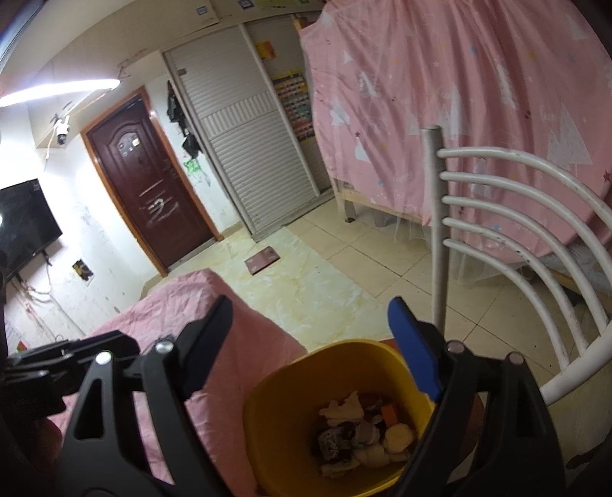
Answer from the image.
Query: More than 0.9 m between the camera and the surface at column 254, row 218? Yes or no?
Result: yes
Query: Is it the surface at column 281, row 204 or the surface at column 390, row 281 that's farther from the camera?
Result: I think the surface at column 281, row 204.
Query: What's the distance from my viewpoint to the surface at column 348, row 352?
Result: I'd estimate 0.30 m.
Query: Tell me the distance between the surface at column 348, row 352 and the surface at column 248, row 282.
Result: That's roughly 1.51 m.
Query: Given the surface at column 248, row 282 and the surface at column 247, row 335, return the one farther from the camera.
Result: My answer is the surface at column 248, row 282.
Query: Guess how far the surface at column 218, row 78 is from the lens.
Result: The depth is 1.54 m.
